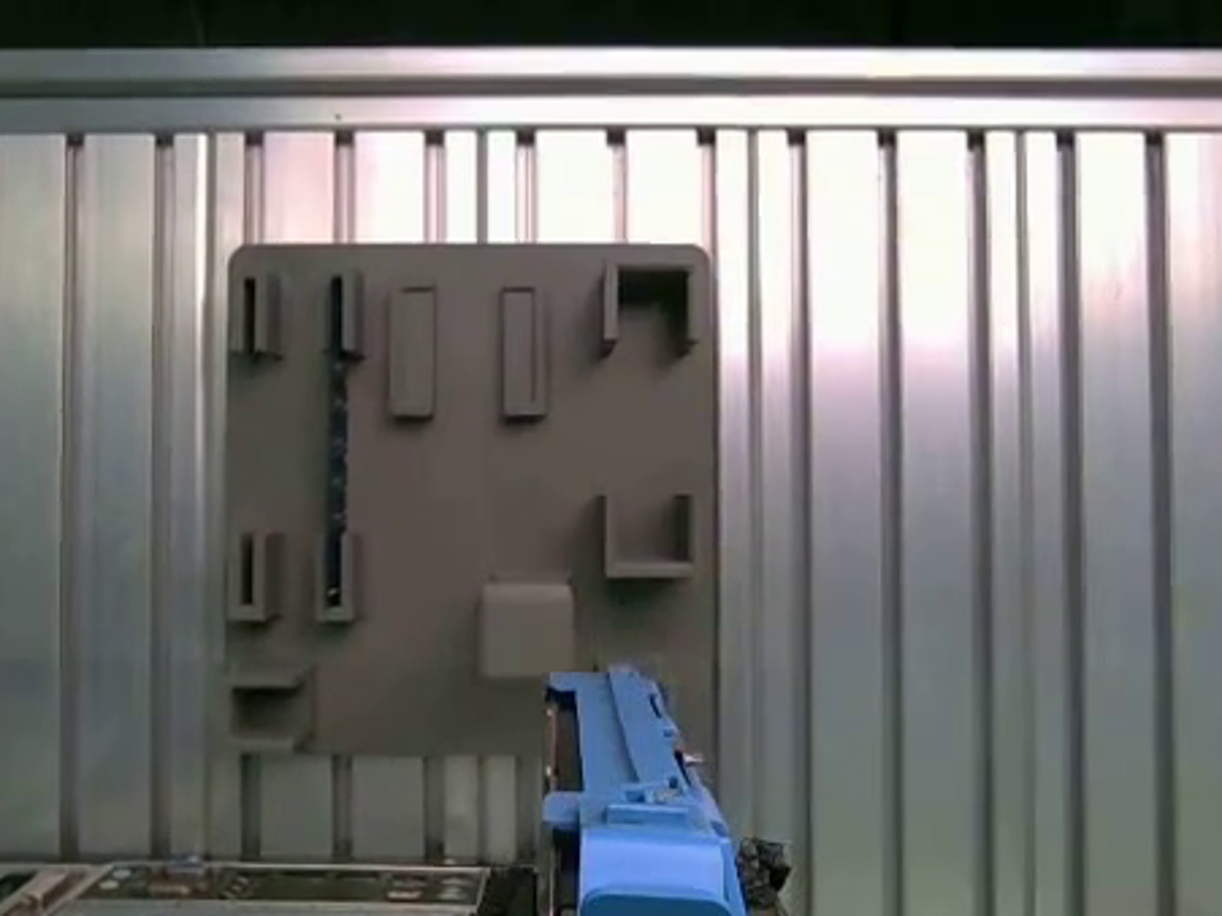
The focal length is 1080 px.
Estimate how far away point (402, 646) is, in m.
0.45
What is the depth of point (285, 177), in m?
0.47
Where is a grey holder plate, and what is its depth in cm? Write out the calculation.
Pixel: (499, 524)
Edge pixels: (469, 752), (473, 248)
Span in the image = √((473 - 469)² + (752 - 248)²) = 504 px
True span ≈ 21.4 cm
Depth = focal length × true span / span in the image = 1080 × 21.4 / 504 = 45.9 cm
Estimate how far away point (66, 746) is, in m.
0.46
